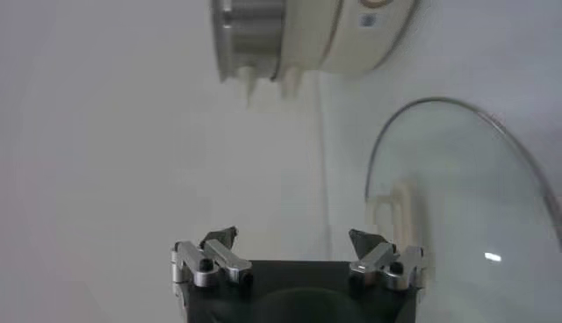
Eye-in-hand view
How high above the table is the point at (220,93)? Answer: 0.22m
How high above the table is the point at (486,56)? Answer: 0.00m
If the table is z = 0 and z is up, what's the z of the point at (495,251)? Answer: 0.00m
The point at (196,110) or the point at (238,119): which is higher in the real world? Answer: the point at (196,110)
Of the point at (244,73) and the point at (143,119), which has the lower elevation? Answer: the point at (244,73)
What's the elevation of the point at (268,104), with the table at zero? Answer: 0.11m
